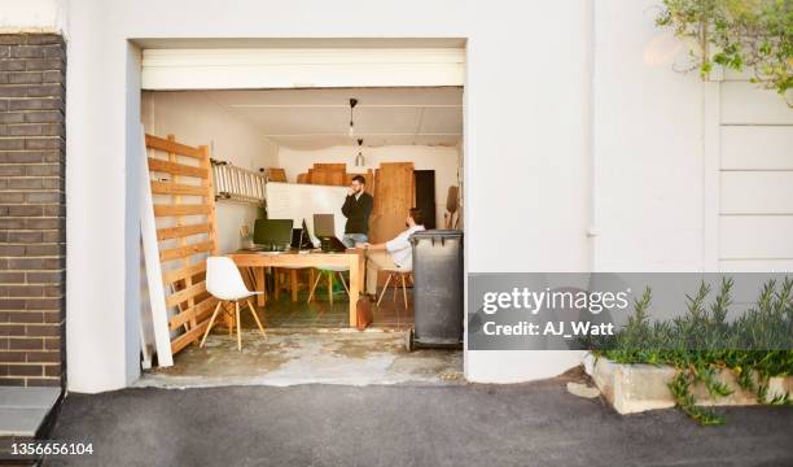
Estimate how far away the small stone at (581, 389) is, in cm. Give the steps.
Edges: (566, 387), (600, 393)
Physical size ≈ 25.8 cm
Apparent size = sqrt((600 - 566)^2 + (393 - 387)^2) = 35 px
Focal length ≈ 510 px
Depth = focal length * physical size / apparent size = 510 * 25.8 / 35 = 375.9 cm
